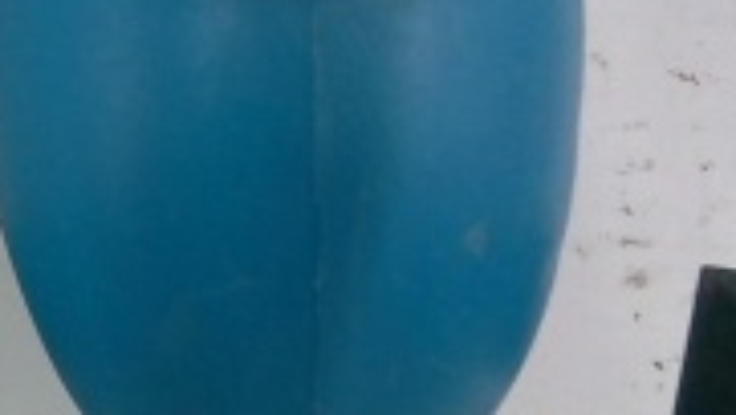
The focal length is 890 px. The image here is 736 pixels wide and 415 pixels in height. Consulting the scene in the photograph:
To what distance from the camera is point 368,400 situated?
0.067 m

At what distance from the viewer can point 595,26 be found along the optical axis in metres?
0.271

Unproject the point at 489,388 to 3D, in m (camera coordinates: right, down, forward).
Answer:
(0.009, 0.015, 0.073)

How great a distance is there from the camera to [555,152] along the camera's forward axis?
72 millimetres

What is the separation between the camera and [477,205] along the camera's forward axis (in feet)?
0.215

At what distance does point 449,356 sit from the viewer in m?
0.068

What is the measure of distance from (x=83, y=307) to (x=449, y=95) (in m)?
0.031

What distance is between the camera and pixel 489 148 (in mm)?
66

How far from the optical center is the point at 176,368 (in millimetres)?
64

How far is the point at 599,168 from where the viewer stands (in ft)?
0.837

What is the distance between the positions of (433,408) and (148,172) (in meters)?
0.029

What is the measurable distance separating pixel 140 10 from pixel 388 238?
0.023 metres

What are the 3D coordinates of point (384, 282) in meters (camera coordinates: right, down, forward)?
(0.001, 0.005, 0.064)

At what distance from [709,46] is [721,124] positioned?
0.079ft

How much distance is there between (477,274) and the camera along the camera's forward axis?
0.220ft

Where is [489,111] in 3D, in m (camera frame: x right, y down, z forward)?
(0.008, -0.007, 0.065)
